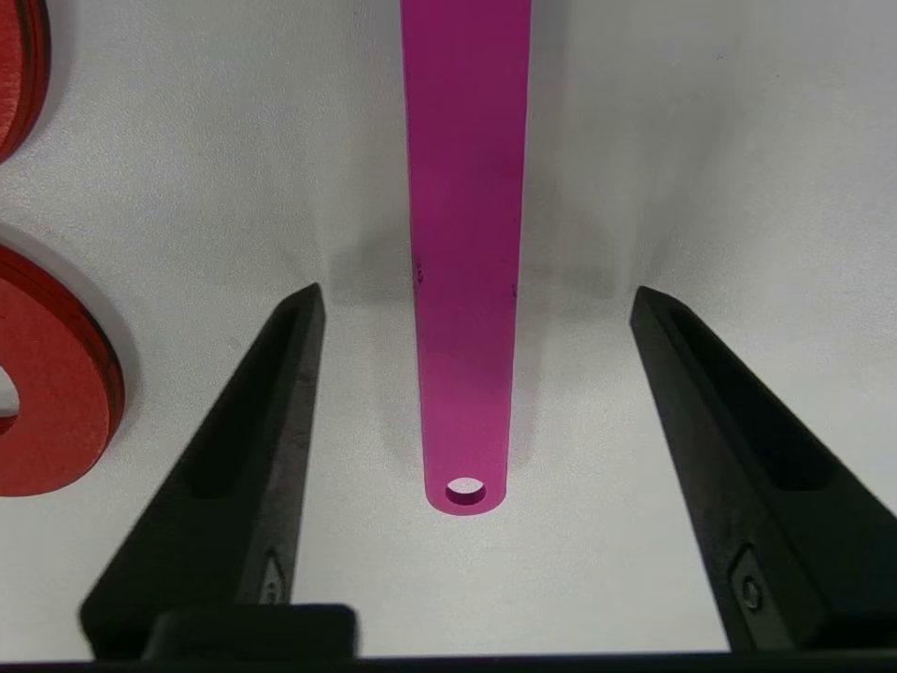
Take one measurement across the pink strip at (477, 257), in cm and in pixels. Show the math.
True span: about 1.9 cm
Edge pixels: (413, 257), (518, 257)
Apparent span = 518 - 413 = 105 px
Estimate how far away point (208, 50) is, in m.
0.103
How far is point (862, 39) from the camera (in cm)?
10.2
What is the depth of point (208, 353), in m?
0.138
